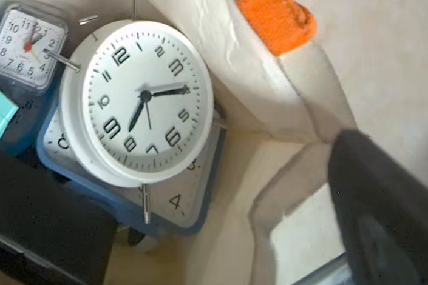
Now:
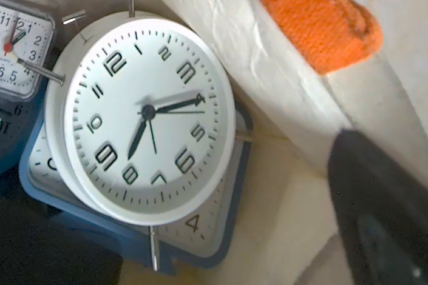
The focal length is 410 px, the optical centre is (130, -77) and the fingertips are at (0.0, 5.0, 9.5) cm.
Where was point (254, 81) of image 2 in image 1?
[228, 68]
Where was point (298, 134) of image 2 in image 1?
[259, 107]
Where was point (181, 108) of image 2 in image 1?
[171, 94]
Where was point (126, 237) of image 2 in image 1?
[120, 205]
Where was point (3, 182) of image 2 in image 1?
[23, 153]
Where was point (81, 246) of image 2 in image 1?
[86, 207]
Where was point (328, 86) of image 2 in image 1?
[281, 65]
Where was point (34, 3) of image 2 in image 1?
[49, 13]
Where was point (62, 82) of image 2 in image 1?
[78, 69]
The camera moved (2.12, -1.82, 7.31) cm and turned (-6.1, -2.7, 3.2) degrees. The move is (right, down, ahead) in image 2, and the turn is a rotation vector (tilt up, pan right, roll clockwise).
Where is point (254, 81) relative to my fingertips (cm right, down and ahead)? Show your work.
In image 1: (228, 68)
Lens distortion: small
Without the rotation = (228, 68) rotated by (6.1, 2.7, -3.2) degrees = (252, 16)
Shift in y = 16 - 81 = -65 px
Pixels from centre = 16 - (-77) = 93 px
Depth = (focal length · move down - pixels from centre · move ahead) / shift = (410 · (-1.82) - 93 · 7.31) / (-65) = (-746.2 - 679.83) / (-65) = -1426.03 / (-65) = 21.9 cm
Right of the camera ≈ 6.6 cm
Down from the camera ≈ 7.9 cm
Offset = (right, down, depth) - fingertips = (6.6, 7.9, 21.9) - (0.0, 5.0, 9.5) = (6.6, 2.9, 12.4) cm
Would closing now pinch that exact spot? no
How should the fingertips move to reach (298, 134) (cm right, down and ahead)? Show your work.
In image 1: (259, 107)
Lens distortion: small
Without the rotation = (259, 107) rotated by (6.1, 2.7, -3.2) degrees = (284, 52)
Shift in y = 52 - 134 = -82 px
Pixels from centre = 52 - (-77) = 129 px
Depth = (focal length · move down - pixels from centre · move ahead) / shift = (410 · (-1.82) - 129 · 7.31) / (-82) = (-746.2 - 942.99) / (-82) = -1689.19 / (-82) = 20.6 cm
Right of the camera ≈ 8.4 cm
Down from the camera ≈ 10.0 cm
Offset = (right, down, depth) - fingertips = (8.4, 10.0, 20.6) - (0.0, 5.0, 9.5) = (8.4, 5.0, 11.1) cm
Would closing now pinch that exact spot? no
